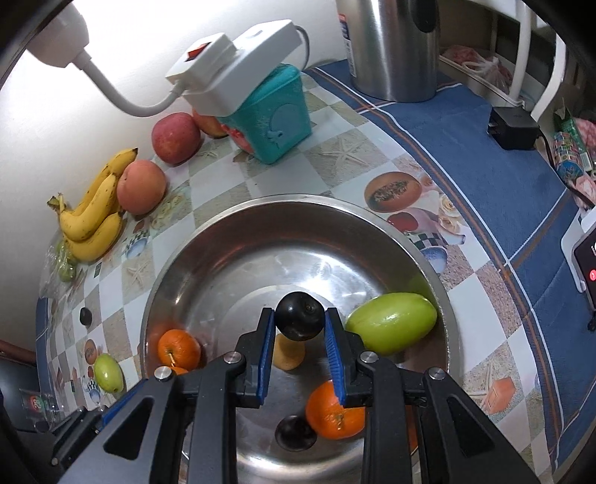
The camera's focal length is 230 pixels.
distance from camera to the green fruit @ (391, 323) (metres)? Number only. 0.108
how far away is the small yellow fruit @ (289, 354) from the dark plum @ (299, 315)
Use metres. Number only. 0.039
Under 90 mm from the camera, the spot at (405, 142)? No.
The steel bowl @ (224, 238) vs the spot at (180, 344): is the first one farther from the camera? Yes.
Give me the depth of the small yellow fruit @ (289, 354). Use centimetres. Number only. 13.2
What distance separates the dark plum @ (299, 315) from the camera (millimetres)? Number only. 109
